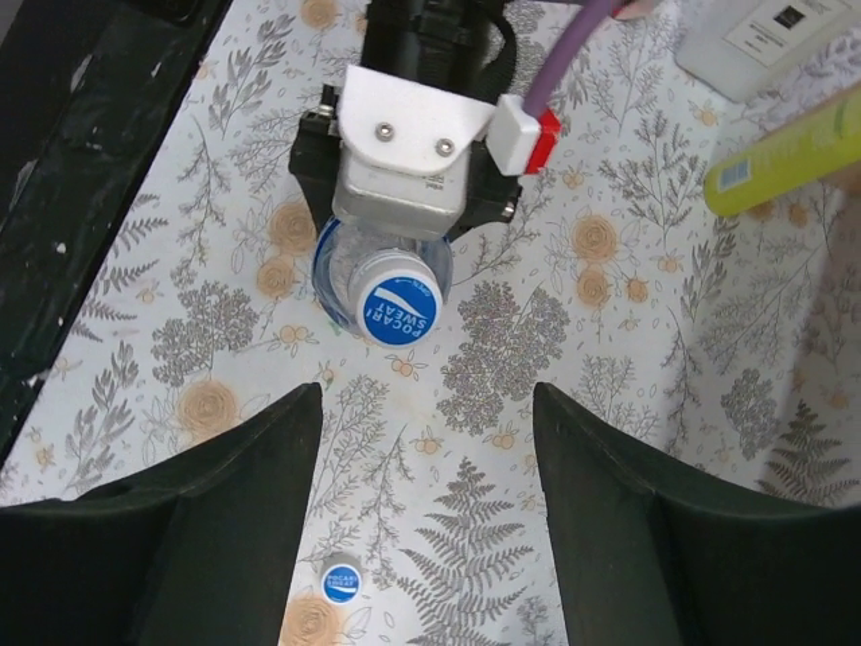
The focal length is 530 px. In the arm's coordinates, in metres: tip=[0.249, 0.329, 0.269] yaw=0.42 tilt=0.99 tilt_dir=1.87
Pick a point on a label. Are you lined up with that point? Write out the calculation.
Label: at (398, 308)
Spot straight below the gripper: (371, 391)
Gap right in the picture ~ -0.005 m (measured parallel to the ground, though from here the point appears right of the landing spot)
Gap up in the picture ~ 0.028 m
Picture right, in the arm's axes = (cos(yaw), sin(yaw)) = (cos(0.42), sin(0.42)) = (0.913, 0.408)
Picture up, in the arm's axes = (-sin(yaw), cos(yaw)) = (-0.408, 0.913)
Move = gap right * picture right + gap up * picture up = -0.005 * (0.913, 0.408) + 0.028 * (-0.408, 0.913) = (-0.016, 0.024) m
New position = tip + move = (0.249, 0.329) + (-0.016, 0.024) = (0.233, 0.353) m
Length of the move = sqrt((-0.016)**2 + 0.024**2) = 0.029 m
Lined up (within 0.02 m)? 0.029 >= 0.02, so no
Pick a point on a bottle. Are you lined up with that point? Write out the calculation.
Bottle: at (381, 283)
Spot straight below the gripper: (371, 391)
Gap right in the picture ~ -0.011 m
Gap up in the picture ~ 0.036 m
Picture right, in the arm's axes = (cos(yaw), sin(yaw)) = (cos(0.42), sin(0.42)) = (0.913, 0.408)
Picture up, in the arm's axes = (-sin(yaw), cos(yaw)) = (-0.408, 0.913)
Move = gap right * picture right + gap up * picture up = -0.011 * (0.913, 0.408) + 0.036 * (-0.408, 0.913) = (-0.025, 0.028) m
New position = tip + move = (0.249, 0.329) + (-0.025, 0.028) = (0.224, 0.357) m
Length of the move = sqrt((-0.025)**2 + 0.028**2) = 0.038 m
Lined up (within 0.02 m)? 0.038 >= 0.02, so no
